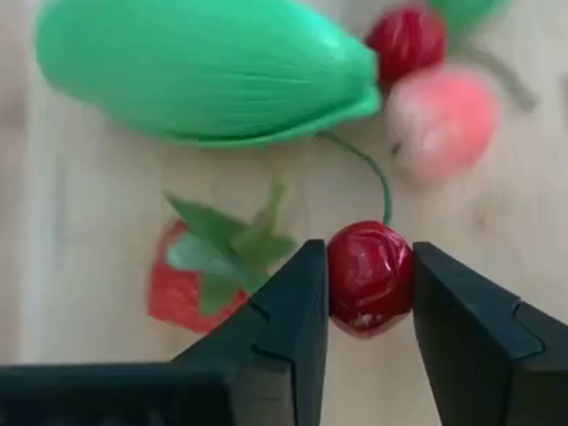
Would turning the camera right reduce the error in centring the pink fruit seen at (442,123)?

yes

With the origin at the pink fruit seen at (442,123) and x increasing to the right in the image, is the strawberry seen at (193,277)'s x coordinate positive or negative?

negative

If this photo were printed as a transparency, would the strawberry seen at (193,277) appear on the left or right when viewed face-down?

right

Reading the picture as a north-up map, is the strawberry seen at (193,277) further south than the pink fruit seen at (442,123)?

yes

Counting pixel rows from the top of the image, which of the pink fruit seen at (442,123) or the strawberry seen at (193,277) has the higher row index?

the strawberry

